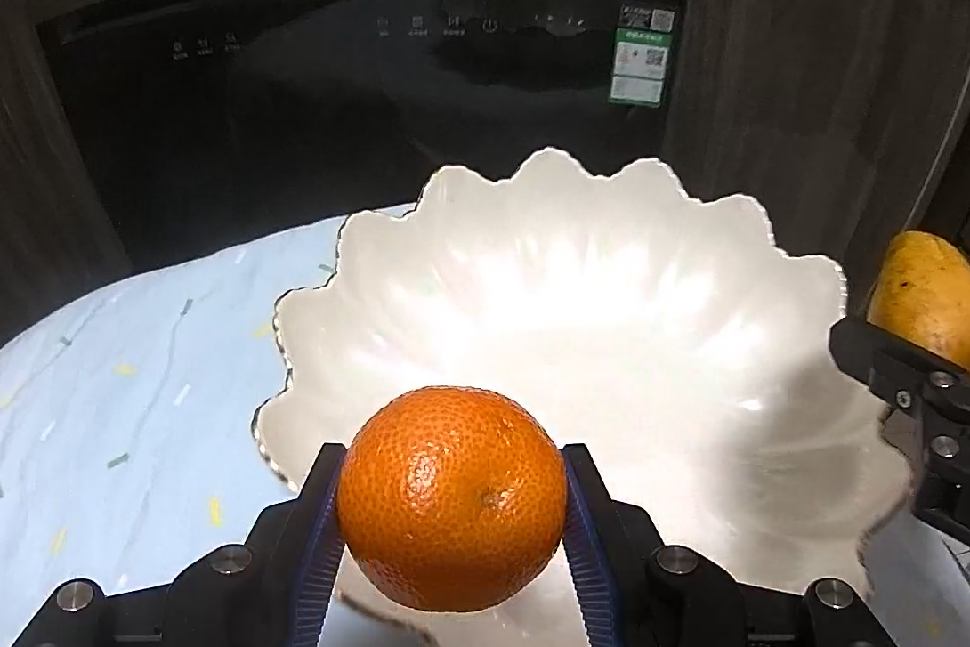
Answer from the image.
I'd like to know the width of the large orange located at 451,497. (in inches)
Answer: 1.7 in
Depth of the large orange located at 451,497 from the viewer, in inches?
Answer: 3.5 in
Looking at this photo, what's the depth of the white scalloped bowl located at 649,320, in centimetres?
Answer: 29.5 cm
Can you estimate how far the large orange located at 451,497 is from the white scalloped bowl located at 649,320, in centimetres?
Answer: 23.5 cm
